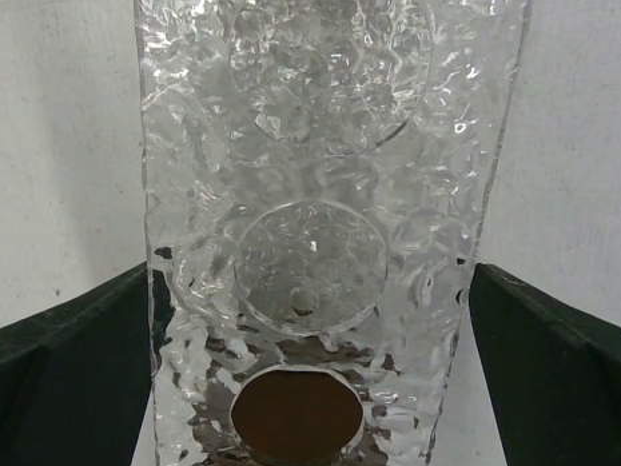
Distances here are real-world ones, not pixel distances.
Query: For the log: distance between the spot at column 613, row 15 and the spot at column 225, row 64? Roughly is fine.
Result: 13 cm
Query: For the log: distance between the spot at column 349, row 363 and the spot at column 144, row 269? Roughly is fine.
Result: 6 cm
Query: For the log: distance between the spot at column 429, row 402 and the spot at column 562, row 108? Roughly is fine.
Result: 11 cm
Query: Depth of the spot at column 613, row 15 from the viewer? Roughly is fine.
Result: 16 cm
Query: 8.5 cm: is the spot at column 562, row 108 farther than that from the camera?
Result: Yep
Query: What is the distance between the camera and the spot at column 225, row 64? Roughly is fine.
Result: 10 cm
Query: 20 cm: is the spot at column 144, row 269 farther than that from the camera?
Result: Nope
